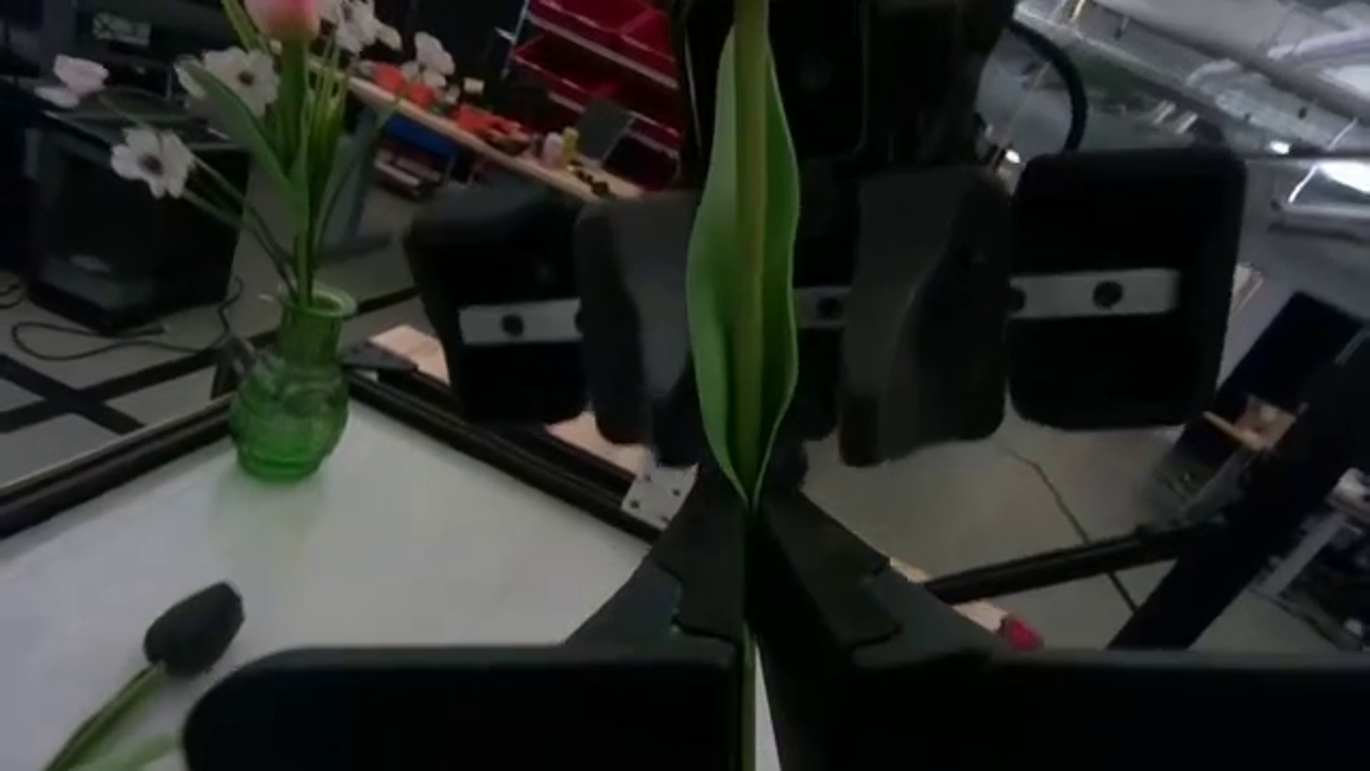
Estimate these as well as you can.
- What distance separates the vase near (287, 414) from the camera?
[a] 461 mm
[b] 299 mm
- a
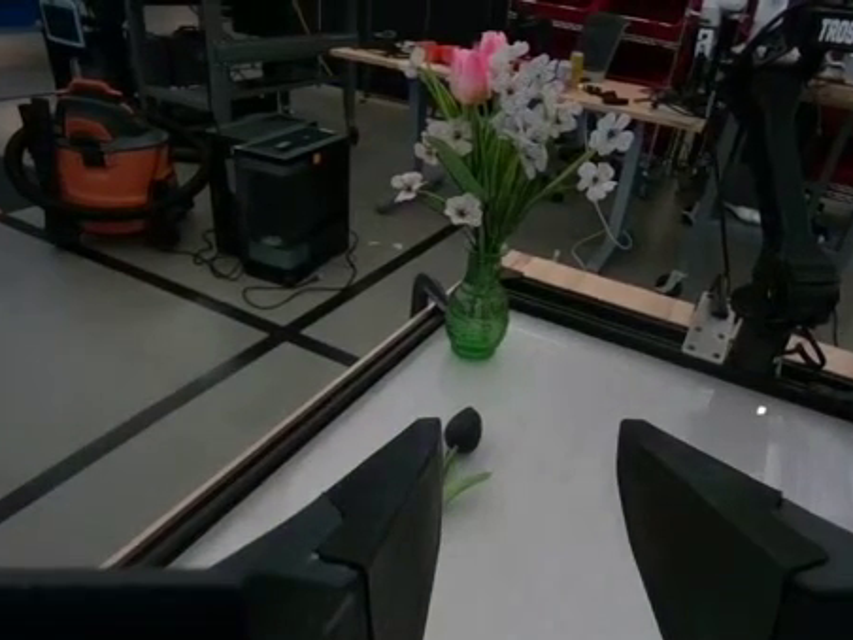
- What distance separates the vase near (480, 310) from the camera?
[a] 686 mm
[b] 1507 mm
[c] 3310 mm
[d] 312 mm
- a
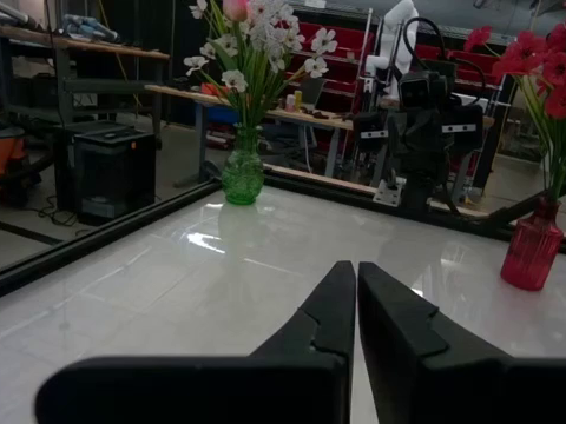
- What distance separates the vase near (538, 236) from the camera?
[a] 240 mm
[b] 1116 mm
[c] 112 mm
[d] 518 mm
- d
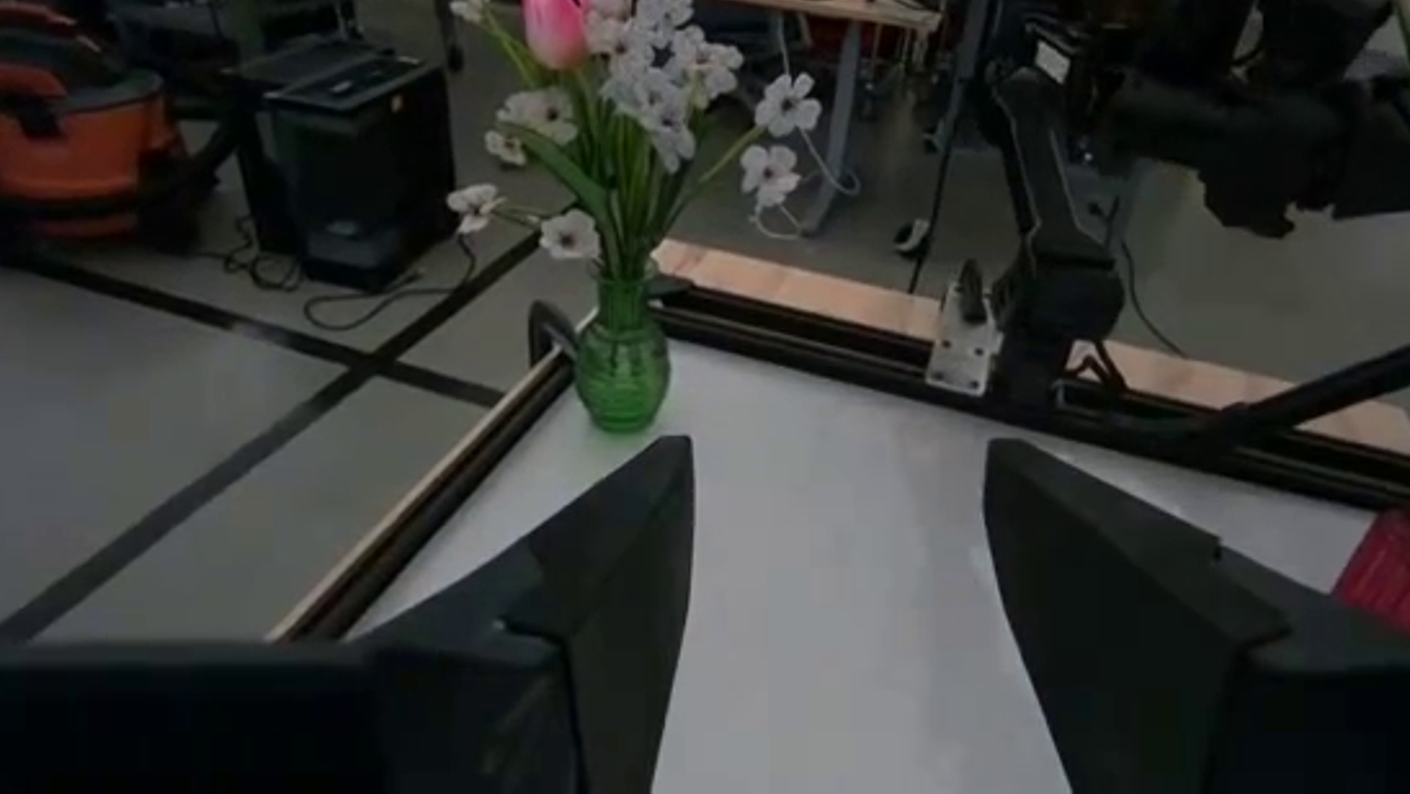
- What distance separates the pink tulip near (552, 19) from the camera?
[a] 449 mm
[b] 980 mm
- a
